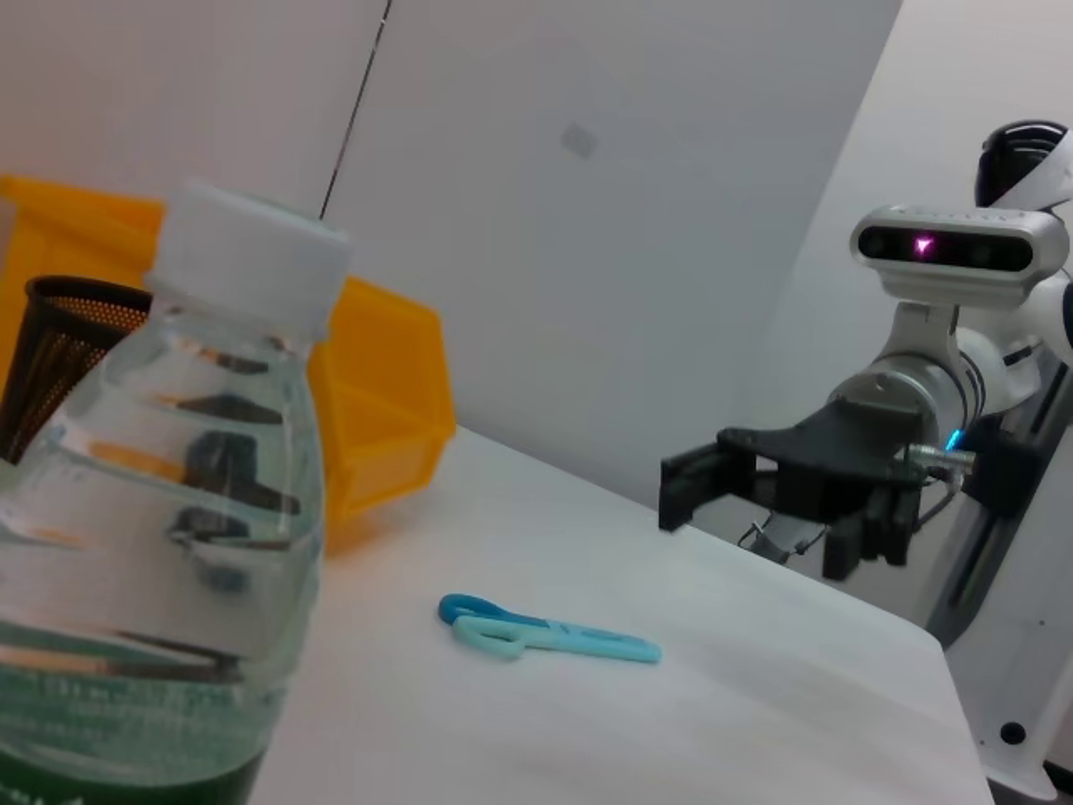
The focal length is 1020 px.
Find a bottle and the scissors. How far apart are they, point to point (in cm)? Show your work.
Bottle: at (170, 555), depth ≈ 16.5 cm
Scissors: at (545, 629), depth ≈ 49.2 cm
Offset in the image plane ≈ 10.7 cm
Depth offset = 49.2 − 16.5 = 32.7 cm
Straight-line distance = √(offset in the image plane² + depth offset²) = √(10.7² + 32.7²) = 34.4 cm
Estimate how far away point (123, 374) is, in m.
0.165
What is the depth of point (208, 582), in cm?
16.8
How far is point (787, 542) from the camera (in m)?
1.957
